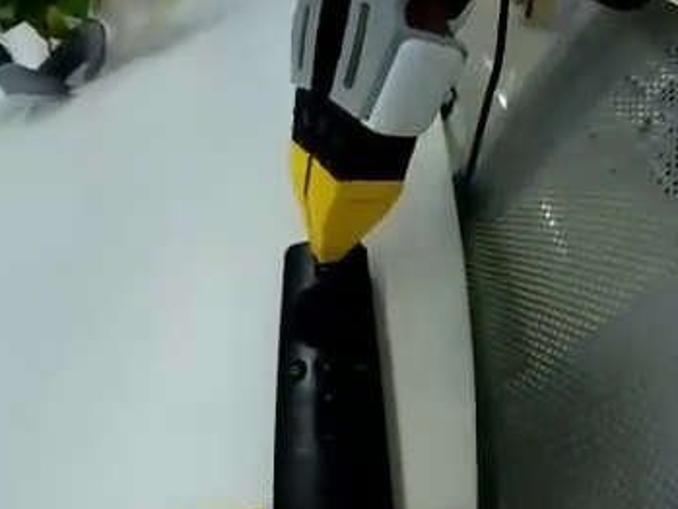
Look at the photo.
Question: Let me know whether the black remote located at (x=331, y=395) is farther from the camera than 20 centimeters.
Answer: No

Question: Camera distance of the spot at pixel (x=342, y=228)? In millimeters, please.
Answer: 151 millimeters

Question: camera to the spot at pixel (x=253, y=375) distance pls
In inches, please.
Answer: 6.1 inches

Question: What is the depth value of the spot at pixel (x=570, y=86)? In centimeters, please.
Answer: 17.7 centimeters

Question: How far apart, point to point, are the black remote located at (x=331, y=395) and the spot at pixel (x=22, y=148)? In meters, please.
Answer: 0.432 meters

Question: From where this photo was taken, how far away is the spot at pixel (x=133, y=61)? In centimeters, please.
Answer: 49.8 centimeters

